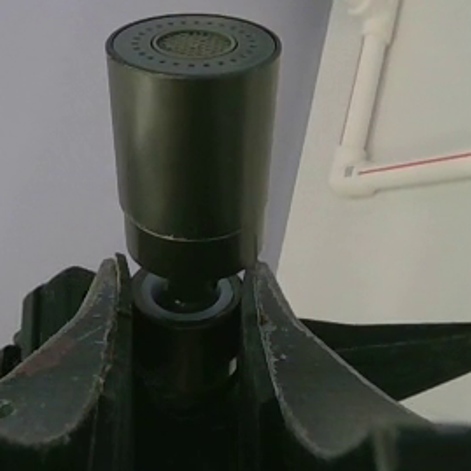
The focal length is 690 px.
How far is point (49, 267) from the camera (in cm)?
69.4
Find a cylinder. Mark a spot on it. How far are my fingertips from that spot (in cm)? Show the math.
Where the fingertips would meet: pixel (198, 277), depth ≈ 14.9 cm
Cylinder: pixel (193, 77), depth ≈ 9.9 cm
Ahead = object depth − fingertip depth = 9.9 − 14.9 = -5.0 cm
Right of the fingertips ≈ 0.1 cm
Down from the fingertips ≈ -3.5 cm
Straight-line distance = √(ahead² + right² + down²) = √((-5.0)² + 0.1² + (-3.5)²) = 6.1 cm
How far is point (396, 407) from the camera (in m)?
0.08
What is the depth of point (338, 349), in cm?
17.5
